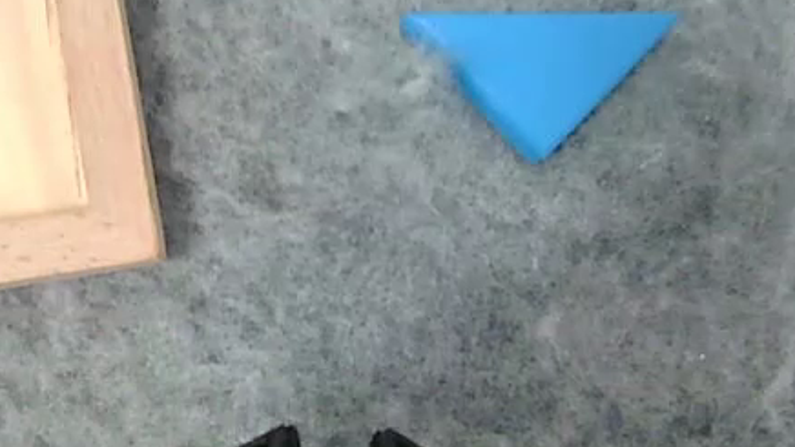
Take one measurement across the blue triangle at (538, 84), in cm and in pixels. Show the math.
True size ≈ 2.5 cm
Opposite edges: (538, 13), (538, 161)
Size in pixels = 161 − 13 = 148 px
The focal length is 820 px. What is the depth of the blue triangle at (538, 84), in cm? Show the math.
Distance from the camera = focal length × true size / size in pixels = 820 × 2.5 / 148 = 13.9 cm
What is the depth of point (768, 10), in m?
0.156
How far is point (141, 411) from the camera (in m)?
0.142
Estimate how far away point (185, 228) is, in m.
0.143
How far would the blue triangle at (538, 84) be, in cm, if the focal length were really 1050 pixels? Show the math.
Distance from the camera = focal length × true size / size in pixels = 1050 × 2.5 / 148 = 17.7 cm
